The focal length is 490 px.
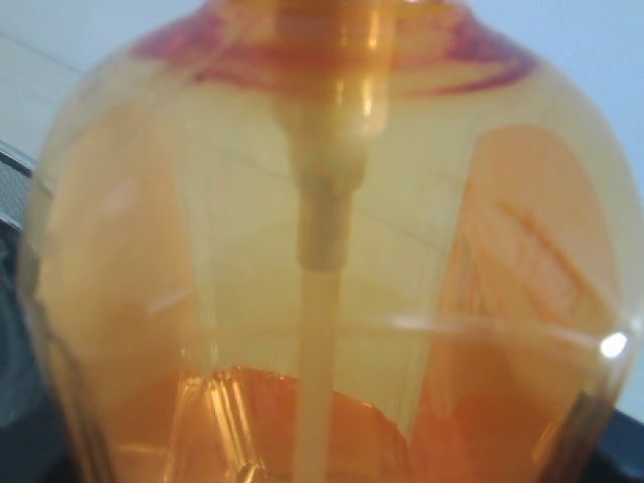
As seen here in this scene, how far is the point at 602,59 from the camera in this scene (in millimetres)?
325

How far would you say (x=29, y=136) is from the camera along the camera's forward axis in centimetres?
32.5

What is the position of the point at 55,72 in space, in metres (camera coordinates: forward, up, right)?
(0.390, 0.115, -0.206)

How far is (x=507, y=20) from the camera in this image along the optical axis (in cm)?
32.2

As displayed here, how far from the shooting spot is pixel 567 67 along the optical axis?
33.2cm

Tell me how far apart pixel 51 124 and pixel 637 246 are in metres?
0.432

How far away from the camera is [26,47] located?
398mm

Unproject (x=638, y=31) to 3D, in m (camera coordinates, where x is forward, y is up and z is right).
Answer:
(0.311, 0.118, 0.198)

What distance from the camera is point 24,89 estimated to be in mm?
359

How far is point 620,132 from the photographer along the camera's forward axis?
1.149 ft

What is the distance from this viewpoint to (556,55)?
0.329 m

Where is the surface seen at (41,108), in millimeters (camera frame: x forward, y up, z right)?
(352, 79, -196)

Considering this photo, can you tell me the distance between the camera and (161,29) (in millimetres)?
372
